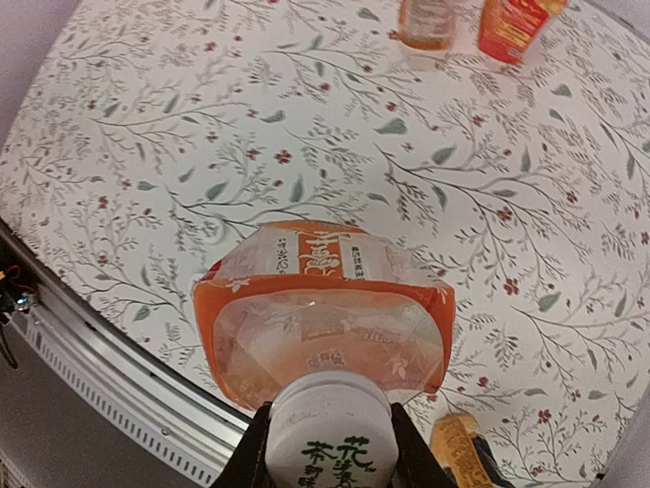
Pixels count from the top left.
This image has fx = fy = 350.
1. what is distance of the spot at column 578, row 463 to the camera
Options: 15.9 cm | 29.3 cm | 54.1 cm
29.3 cm
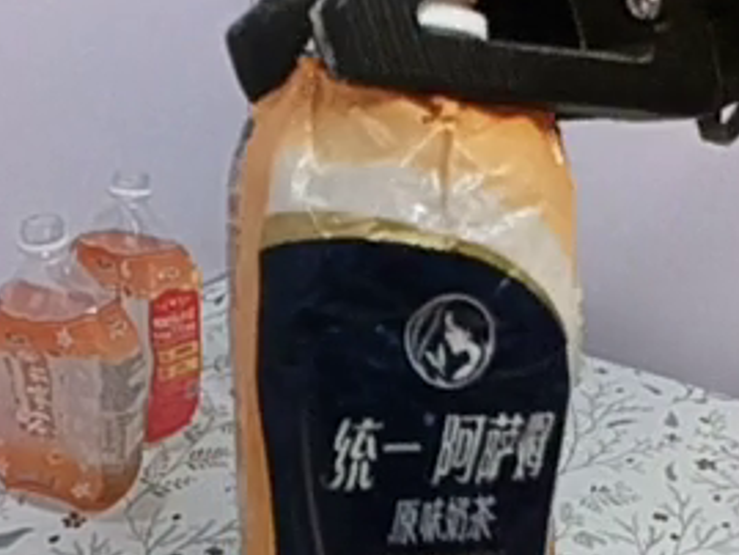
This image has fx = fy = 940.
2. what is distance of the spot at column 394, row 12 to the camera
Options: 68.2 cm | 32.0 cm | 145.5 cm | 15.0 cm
15.0 cm
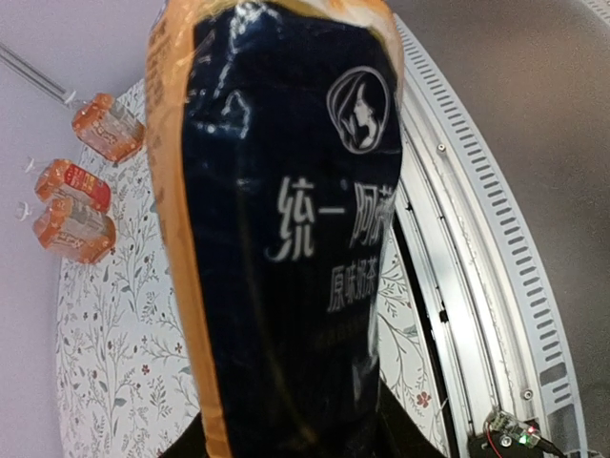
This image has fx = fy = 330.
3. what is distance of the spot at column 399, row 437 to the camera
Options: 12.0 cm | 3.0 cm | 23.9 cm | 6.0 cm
6.0 cm
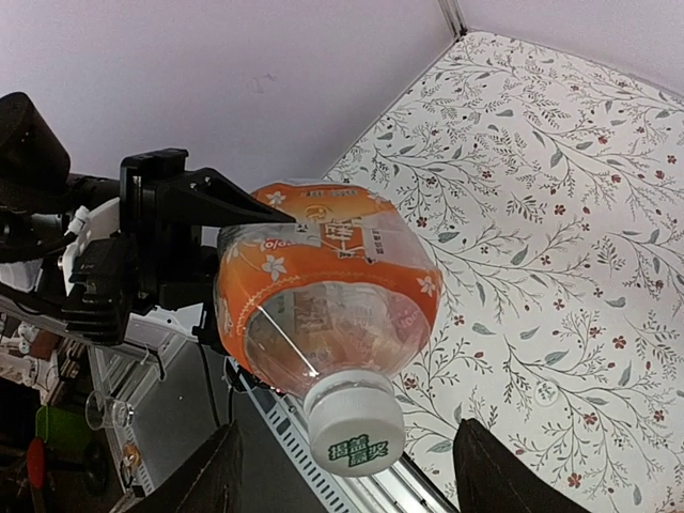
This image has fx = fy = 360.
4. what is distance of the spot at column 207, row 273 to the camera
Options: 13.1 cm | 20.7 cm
20.7 cm
